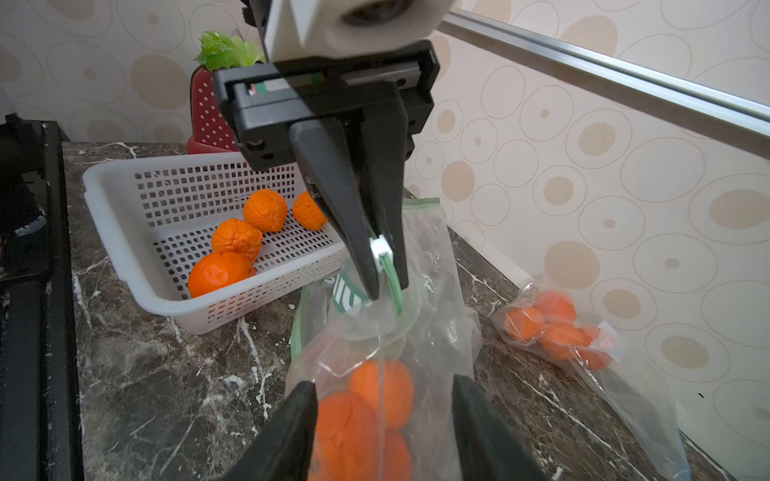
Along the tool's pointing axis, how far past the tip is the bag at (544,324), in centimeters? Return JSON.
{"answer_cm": 28.1}
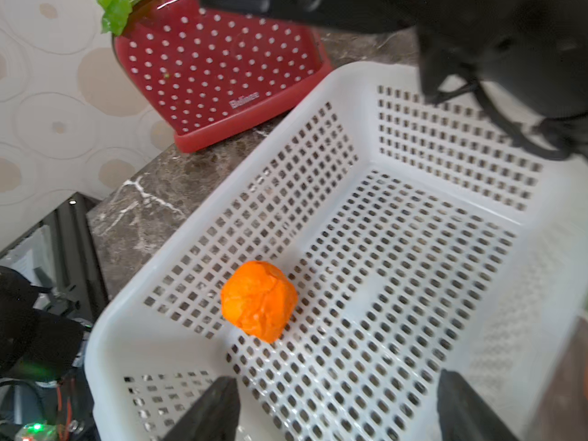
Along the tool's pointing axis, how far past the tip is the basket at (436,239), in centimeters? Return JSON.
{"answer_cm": 20.0}
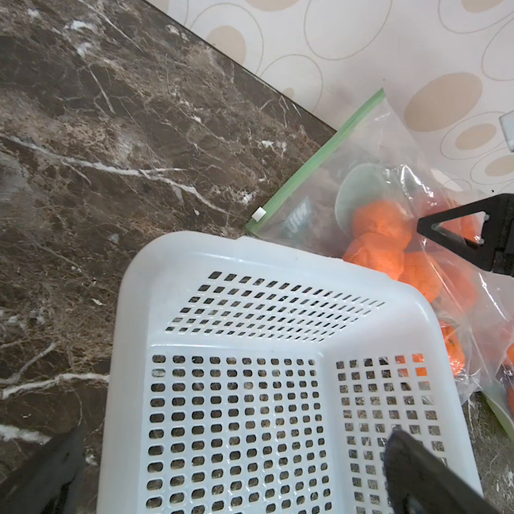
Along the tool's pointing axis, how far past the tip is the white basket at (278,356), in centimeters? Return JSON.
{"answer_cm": 16.4}
